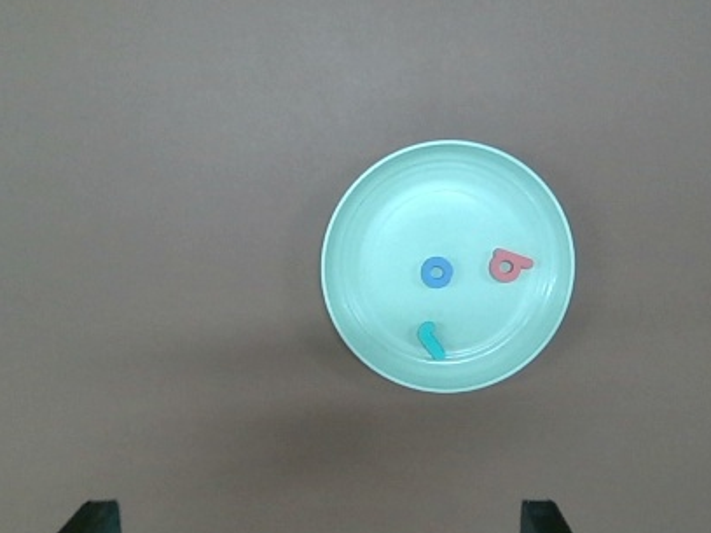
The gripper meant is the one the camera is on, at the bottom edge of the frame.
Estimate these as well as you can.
(1) What direction, left or right, puts the gripper in line with the green plate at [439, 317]?
Solution: Right
(2) how far do the fingers have to go forward to get to the green plate
Roughly is fine.
Solution: 39 centimetres
